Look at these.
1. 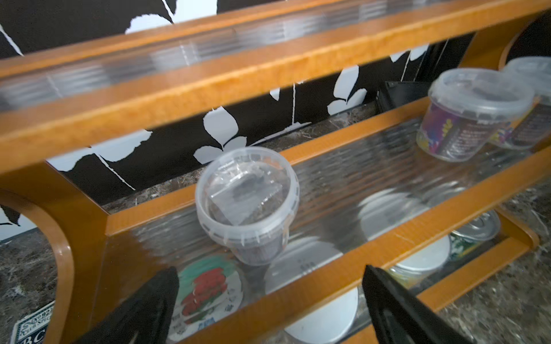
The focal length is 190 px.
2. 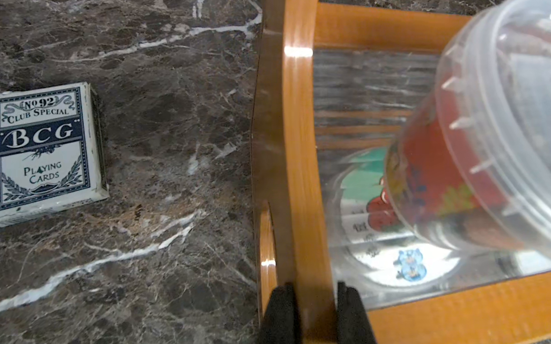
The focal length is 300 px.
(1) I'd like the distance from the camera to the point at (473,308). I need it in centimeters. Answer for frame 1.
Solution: 24.1 cm
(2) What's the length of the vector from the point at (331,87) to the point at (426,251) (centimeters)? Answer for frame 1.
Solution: 43.4 cm
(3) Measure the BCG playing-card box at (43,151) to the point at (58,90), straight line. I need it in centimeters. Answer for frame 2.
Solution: 4.8 cm
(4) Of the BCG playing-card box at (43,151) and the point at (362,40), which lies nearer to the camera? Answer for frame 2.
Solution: the point at (362,40)
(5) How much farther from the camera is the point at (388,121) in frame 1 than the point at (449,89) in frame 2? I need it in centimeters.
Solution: 18.3 cm
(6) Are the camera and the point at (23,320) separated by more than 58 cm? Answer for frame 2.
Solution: no
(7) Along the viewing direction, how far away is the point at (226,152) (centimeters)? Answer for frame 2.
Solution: 28.0 cm
